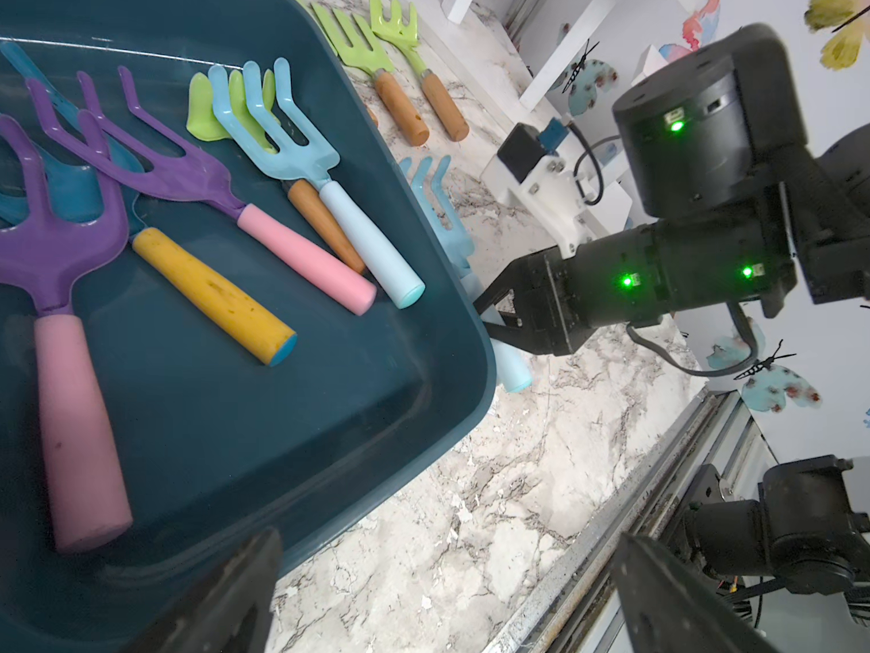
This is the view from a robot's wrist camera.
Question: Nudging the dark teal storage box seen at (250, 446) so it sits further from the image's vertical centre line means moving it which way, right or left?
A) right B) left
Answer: B

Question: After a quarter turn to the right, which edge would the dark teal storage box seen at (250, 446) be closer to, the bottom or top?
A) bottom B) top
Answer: B

